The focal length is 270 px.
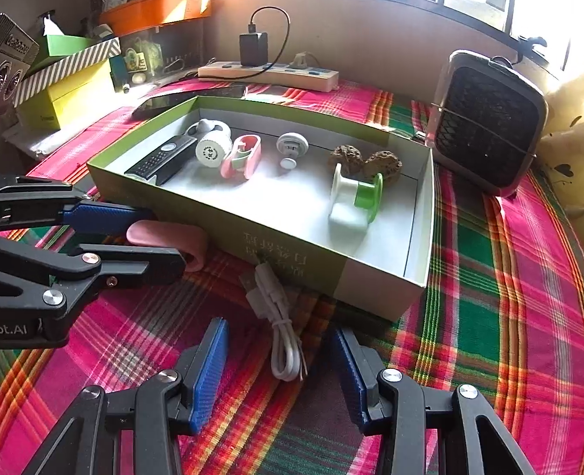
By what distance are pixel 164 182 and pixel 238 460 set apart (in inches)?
7.61

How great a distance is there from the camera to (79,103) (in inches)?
13.31

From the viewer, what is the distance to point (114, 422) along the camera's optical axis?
0.053m

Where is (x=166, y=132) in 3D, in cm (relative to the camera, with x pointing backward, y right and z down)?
(-23.0, -12.2, -10.7)

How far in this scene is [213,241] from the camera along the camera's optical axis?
0.484 ft

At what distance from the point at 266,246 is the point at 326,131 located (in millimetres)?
146

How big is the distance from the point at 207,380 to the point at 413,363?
3.92 inches

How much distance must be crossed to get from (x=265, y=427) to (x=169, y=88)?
1.727ft

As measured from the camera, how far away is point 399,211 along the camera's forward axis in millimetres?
187

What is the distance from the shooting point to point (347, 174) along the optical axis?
7.81 inches

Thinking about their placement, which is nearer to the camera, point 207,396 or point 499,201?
point 207,396

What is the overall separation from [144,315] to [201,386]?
0.243 ft

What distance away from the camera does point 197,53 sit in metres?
0.525

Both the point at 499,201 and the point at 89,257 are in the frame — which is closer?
the point at 89,257

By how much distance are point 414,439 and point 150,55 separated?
682mm

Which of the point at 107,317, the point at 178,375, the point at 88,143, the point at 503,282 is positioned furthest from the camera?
the point at 88,143

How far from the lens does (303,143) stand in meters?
0.207

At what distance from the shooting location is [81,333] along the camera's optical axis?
0.360 feet

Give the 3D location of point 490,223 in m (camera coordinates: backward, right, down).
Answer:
(-0.195, 0.182, -0.017)

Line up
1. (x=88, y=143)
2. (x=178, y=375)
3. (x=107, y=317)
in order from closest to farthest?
(x=178, y=375), (x=107, y=317), (x=88, y=143)

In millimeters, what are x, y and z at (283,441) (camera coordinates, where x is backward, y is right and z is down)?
(-89, -2, 86)

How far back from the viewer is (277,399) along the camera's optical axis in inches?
4.03

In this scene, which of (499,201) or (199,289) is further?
(499,201)
